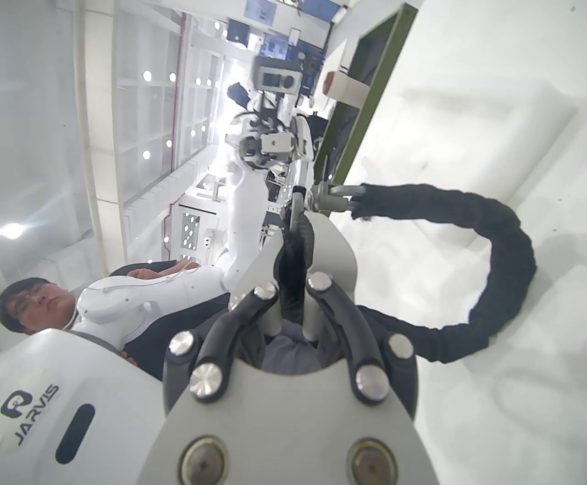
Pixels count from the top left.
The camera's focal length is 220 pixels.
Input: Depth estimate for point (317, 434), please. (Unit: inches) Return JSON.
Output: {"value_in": 1.9}
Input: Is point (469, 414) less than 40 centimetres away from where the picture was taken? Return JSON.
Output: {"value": true}
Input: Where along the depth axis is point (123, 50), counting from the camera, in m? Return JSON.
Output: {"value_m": 4.159}
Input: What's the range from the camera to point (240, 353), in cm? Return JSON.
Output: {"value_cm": 7.2}
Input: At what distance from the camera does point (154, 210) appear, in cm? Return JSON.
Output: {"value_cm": 616.7}
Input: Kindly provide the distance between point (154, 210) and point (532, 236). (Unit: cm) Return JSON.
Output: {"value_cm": 733.4}
